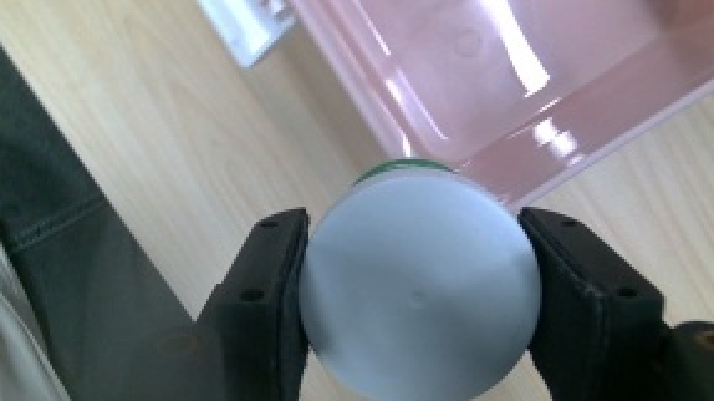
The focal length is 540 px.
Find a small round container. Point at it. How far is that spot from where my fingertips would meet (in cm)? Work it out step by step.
Where the fingertips would meet: at (407, 250), depth ~ 11.2 cm
Small round container: at (419, 275), depth ~ 8.6 cm
Ahead = object depth - fingertip depth = 8.6 - 11.2 = -2.6 cm
Right of the fingertips ~ 0.0 cm
Down from the fingertips ~ 0.2 cm
Distance = sqrt(ahead**2 + right**2 + down**2) = sqrt((-2.6)**2 + 0.0**2 + 0.2**2) = 2.6 cm
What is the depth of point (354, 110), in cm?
28.9
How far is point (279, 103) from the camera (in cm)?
29.1
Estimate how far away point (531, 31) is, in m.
0.271
